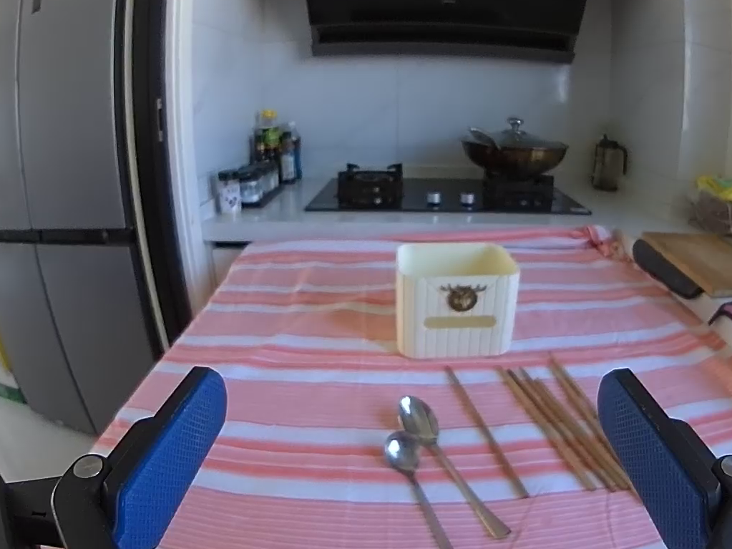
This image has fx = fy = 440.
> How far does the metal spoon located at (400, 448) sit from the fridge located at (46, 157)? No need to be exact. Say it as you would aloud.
One thousand one hundred eighty-three millimetres.
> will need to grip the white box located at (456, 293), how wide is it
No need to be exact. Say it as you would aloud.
One hundred fifty-seven millimetres.
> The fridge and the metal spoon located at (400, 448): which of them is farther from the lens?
The fridge.
